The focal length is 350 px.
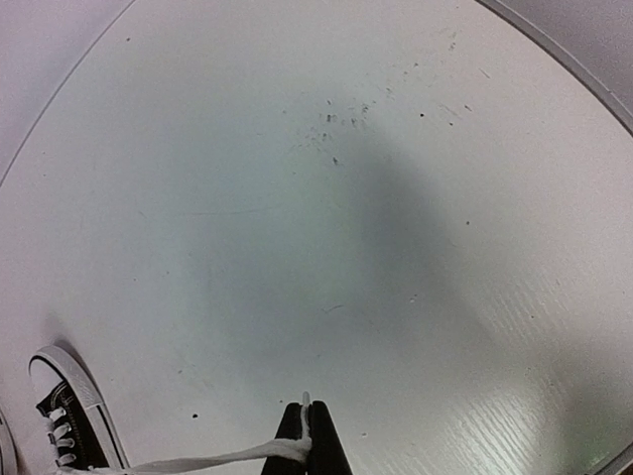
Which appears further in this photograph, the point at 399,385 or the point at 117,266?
the point at 117,266

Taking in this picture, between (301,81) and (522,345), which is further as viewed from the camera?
(301,81)

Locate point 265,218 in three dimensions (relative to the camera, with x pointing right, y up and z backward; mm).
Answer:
(-35, 13, -235)

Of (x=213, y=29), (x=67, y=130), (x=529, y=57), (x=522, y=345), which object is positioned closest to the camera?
(x=522, y=345)

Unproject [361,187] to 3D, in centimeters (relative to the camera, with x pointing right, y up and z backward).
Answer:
(2.8, 3.2, -21.5)

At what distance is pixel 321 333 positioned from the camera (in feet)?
0.684

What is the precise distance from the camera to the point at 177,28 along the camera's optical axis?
1.046 ft

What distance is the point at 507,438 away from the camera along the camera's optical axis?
15.8cm

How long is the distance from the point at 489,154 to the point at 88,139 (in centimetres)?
40.9

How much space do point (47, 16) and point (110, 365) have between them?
0.517 meters

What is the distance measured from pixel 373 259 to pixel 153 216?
18.8 cm

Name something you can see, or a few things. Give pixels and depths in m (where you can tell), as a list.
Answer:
- lace (195,463)
- shoe (72,420): 0.238 m

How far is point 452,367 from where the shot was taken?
17.8 centimetres

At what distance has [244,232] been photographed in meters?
0.239

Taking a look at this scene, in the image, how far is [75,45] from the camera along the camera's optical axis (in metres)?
0.418

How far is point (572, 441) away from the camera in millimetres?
143

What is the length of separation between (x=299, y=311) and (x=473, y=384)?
0.115 metres

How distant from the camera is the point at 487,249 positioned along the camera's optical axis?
183 millimetres
